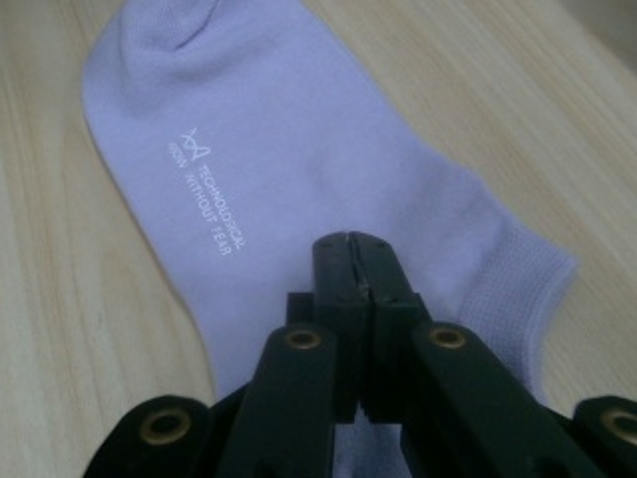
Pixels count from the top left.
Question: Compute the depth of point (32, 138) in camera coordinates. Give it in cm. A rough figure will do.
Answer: 14

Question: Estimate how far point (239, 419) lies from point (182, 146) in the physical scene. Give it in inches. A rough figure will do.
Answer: 3

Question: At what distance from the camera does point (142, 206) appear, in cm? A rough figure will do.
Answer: 11

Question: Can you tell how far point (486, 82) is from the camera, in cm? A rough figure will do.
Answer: 15

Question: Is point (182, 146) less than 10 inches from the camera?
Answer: Yes

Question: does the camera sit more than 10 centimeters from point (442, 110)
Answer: Yes

